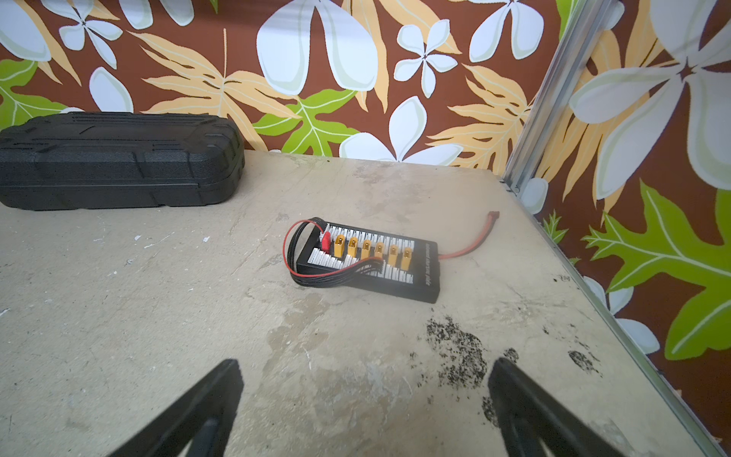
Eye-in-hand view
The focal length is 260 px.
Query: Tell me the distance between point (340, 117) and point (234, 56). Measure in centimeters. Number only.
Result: 18.1
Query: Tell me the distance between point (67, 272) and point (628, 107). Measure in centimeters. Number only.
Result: 63.1
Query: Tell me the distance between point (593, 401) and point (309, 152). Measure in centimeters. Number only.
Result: 47.6
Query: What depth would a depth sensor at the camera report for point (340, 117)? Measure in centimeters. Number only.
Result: 44.8
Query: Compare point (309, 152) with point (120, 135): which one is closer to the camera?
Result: point (120, 135)
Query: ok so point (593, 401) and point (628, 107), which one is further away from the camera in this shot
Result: point (628, 107)
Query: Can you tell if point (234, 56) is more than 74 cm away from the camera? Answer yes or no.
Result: No
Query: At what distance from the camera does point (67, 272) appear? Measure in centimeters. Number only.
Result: 23.8
